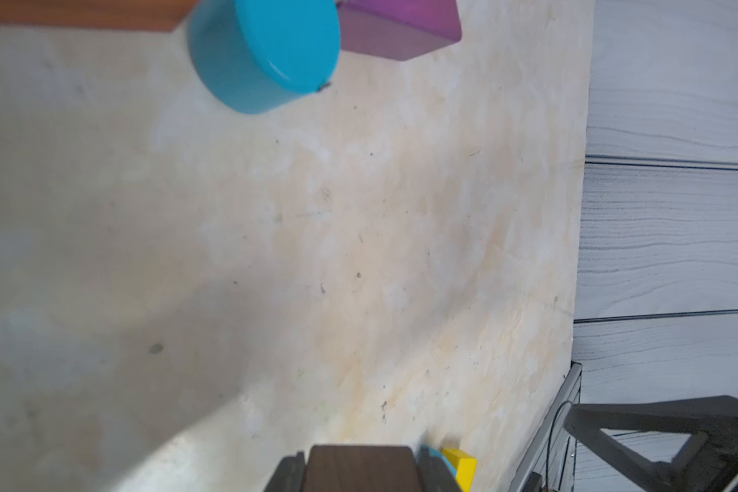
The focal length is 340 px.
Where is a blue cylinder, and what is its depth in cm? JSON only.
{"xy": [264, 23], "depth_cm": 7.1}
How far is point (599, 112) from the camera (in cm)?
43.2
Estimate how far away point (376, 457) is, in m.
0.08
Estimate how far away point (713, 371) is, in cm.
50.9
